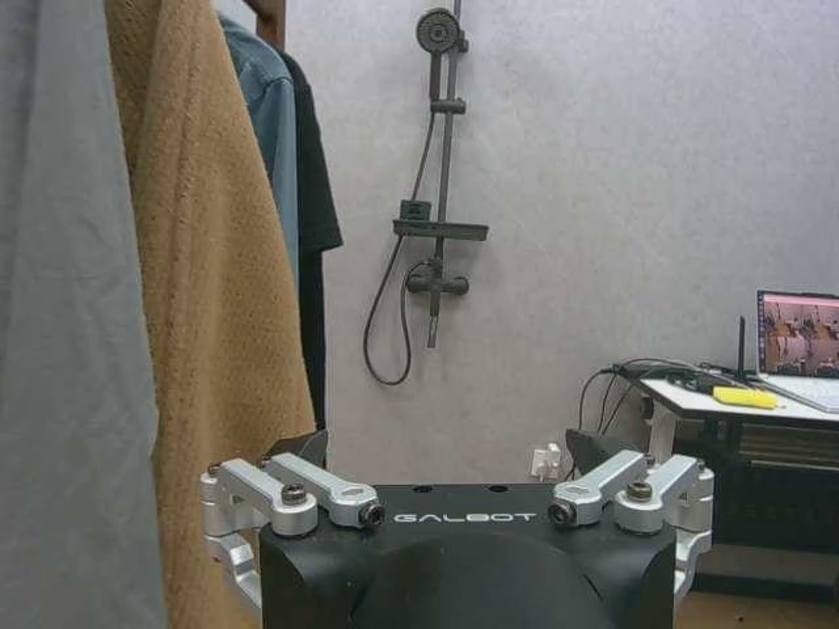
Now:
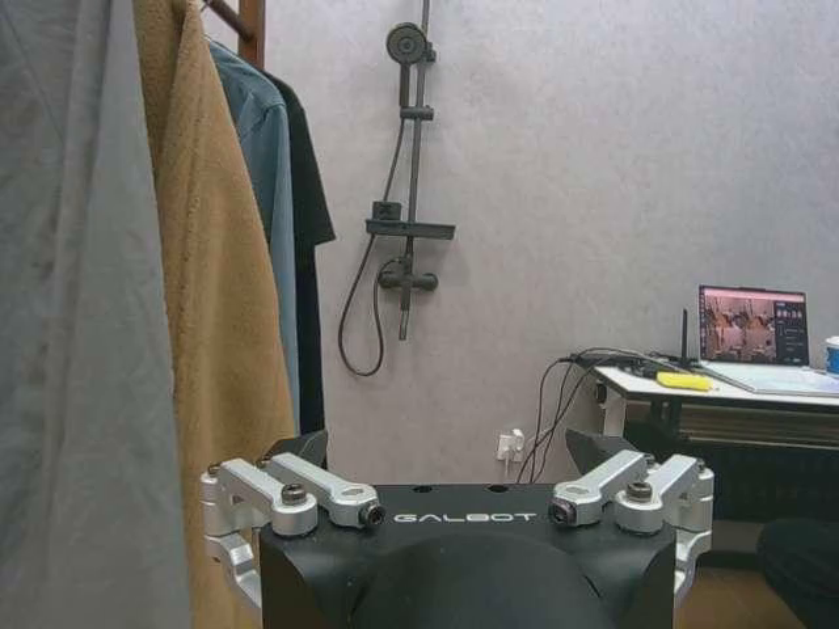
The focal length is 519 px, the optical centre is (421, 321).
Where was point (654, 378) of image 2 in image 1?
[710, 393]
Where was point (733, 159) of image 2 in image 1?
[794, 152]
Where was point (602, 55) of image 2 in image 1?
[649, 41]
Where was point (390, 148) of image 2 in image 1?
[419, 144]
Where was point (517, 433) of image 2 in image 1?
[553, 447]
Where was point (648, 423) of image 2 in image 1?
[702, 443]
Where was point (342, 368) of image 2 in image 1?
[367, 377]
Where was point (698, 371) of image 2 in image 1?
[757, 385]
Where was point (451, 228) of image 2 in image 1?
[484, 228]
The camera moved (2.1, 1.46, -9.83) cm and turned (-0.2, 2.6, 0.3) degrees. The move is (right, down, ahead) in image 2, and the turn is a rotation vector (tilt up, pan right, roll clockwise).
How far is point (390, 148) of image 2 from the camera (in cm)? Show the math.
Match in image 1: (419, 144)
Lens distortion: small
With the camera's turn undone = (419, 144) rotated by (0.2, -2.6, -0.3) degrees = (394, 142)
Parallax in y = 142 - 148 = -6 px, too small to triangulate
Depth ≈ 166.4 cm
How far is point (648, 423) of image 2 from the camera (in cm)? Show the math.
Match in image 1: (702, 443)
Lens distortion: small
With the camera's turn undone = (702, 443) rotated by (0.2, -2.6, -0.3) degrees = (673, 437)
Parallax in x = 673 - 648 = 25 px
Pixels from centre = 673 - 421 = 252 px
Depth = (focal length · move right - pixels from centre · move ahead) / parallax = (519 · 2.1 - 252 · (-9.83)) / 25 = (1089.9 - (-2477.16)) / 25 = 3567.06 / 25 = 142.7 cm
